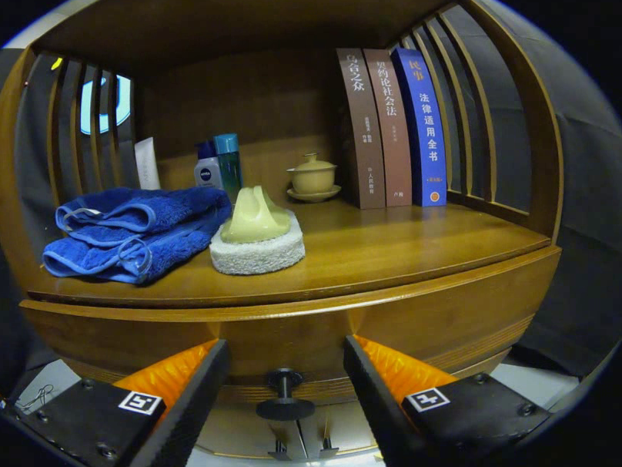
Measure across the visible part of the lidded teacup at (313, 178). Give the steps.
Real size ≈ 6.9 cm
Opposite edges: (290, 178), (335, 178)
Size in pixels = 335 − 290 = 45 px
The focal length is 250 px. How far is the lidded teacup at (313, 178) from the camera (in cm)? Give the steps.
Distance = focal length × real size / size in pixels = 250 × 6.9 / 45 = 38.3 cm
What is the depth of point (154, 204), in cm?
19.8
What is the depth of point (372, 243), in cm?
20.1
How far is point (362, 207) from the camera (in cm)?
31.9
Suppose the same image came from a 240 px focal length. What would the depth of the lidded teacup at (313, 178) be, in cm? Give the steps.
Distance = focal length × real size / size in pixels = 240 × 6.9 / 45 = 36.8 cm
